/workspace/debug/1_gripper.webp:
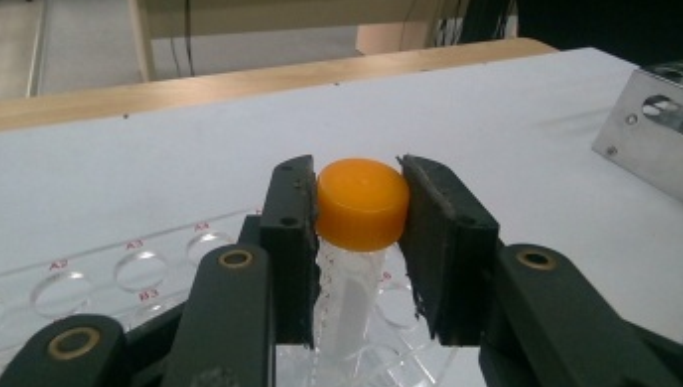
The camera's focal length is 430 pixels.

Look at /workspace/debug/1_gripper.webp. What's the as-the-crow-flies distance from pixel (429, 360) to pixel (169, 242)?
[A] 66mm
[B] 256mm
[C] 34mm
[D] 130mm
D
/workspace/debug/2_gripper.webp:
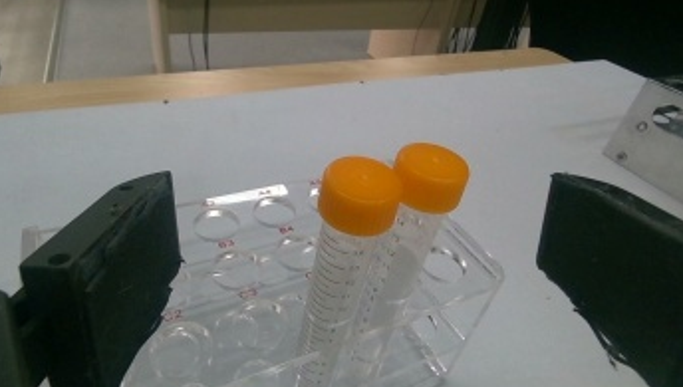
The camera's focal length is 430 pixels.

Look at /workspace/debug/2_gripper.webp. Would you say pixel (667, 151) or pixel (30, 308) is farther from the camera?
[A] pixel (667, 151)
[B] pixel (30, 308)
A
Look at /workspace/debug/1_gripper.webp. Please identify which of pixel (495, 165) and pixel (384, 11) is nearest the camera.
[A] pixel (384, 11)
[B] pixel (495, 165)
B
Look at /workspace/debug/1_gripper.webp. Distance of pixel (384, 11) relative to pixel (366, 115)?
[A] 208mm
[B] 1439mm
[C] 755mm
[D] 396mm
B
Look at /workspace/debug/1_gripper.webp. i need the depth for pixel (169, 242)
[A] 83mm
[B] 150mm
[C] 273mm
B
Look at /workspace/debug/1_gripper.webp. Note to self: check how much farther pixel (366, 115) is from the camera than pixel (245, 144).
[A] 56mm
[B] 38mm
A
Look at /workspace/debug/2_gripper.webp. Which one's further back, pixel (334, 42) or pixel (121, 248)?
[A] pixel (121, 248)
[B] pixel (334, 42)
B
